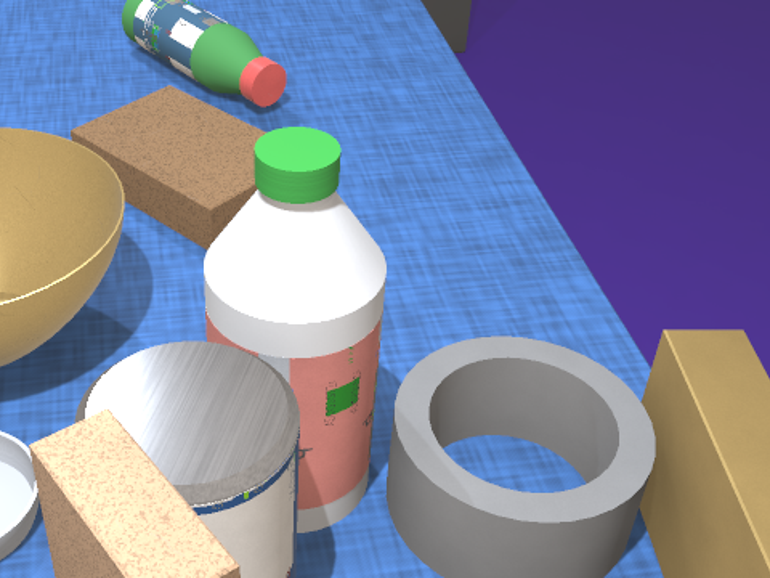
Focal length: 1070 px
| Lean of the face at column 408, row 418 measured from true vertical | 90 degrees |
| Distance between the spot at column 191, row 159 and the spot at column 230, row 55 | 12 cm |
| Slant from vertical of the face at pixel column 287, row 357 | 1 degree |
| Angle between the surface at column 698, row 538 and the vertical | 0 degrees |
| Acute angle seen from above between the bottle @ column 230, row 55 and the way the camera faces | 47 degrees |
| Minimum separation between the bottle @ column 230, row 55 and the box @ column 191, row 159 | 4 cm |
